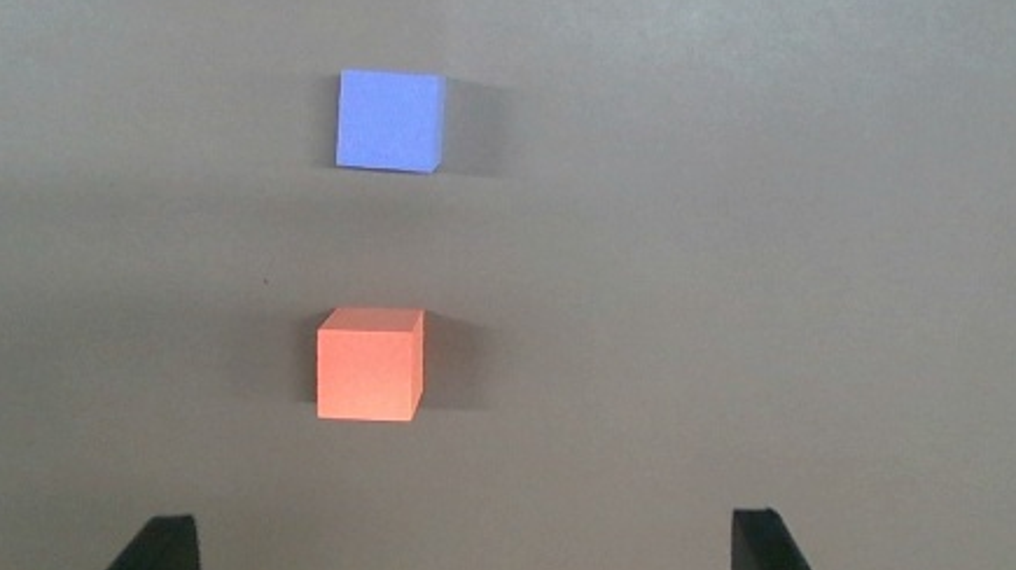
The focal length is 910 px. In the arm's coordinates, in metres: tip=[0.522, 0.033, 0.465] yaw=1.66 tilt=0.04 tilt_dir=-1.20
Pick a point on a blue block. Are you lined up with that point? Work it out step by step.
Blue block: at (388, 108)
Where the gripper would land: (528, 201)
Gap right in the picture ≈ -0.084 m
Gap up in the picture ≈ 0.066 m
Picture right, in the arm's axes = (cos(yaw), sin(yaw)) = (cos(1.66), sin(1.66)) = (-0.089, 0.996)
Picture up, in the arm's axes = (-sin(yaw), cos(yaw)) = (-0.996, -0.089)
Move = gap right × picture right + gap up × picture up = -0.084 × (-0.089, 0.996) + 0.066 × (-0.996, -0.089) = (-0.058, -0.090) m
New position = tip + move = (0.522, 0.033) + (-0.058, -0.090) = (0.464, -0.057) m
Distance to move = √((-0.058)² + (-0.090)²) = 0.107 m
Lined up (within 0.02 m)? 0.107 ≥ 0.02, so no
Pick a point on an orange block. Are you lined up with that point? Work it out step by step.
Orange block: at (367, 346)
Where the gripper would land: (528, 201)
Gap right in the picture ≈ -0.103 m
Gap up in the picture ≈ -0.086 m
Picture right, in the arm's axes = (cos(yaw), sin(yaw)) = (cos(1.66), sin(1.66)) = (-0.089, 0.996)
Picture up, in the arm's axes = (-sin(yaw), cos(yaw)) = (-0.996, -0.089)
Move = gap right × picture right + gap up × picture up = -0.103 × (-0.089, 0.996) + (-0.086) × (-0.996, -0.089) = (0.095, -0.095) m
New position = tip + move = (0.522, 0.033) + (0.095, -0.095) = (0.617, -0.062) m
Distance to move = √(0.095² + (-0.095)²) = 0.134 m
Lined up (within 0.02 m)? 0.134 ≥ 0.02, so no
